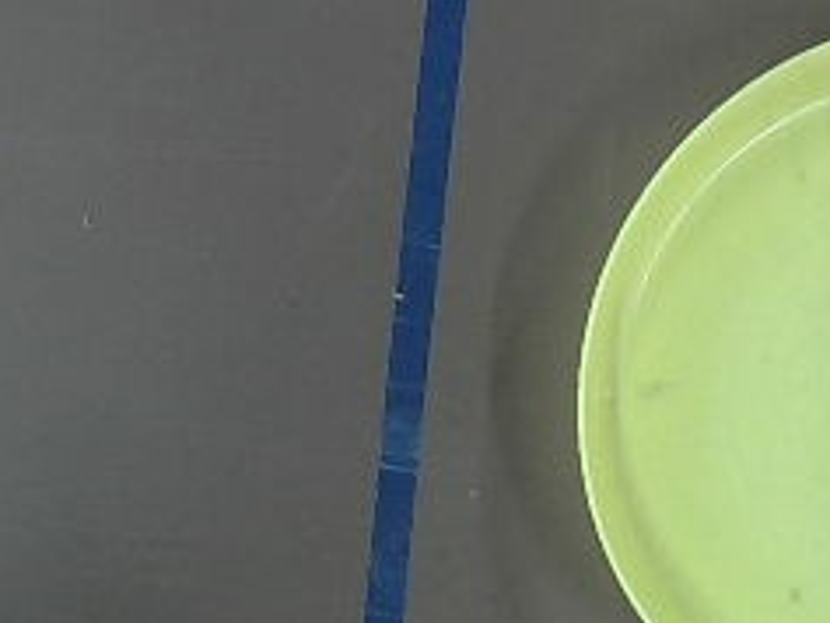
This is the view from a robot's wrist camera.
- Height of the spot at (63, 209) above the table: 0.0 cm.
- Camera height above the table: 40.3 cm.
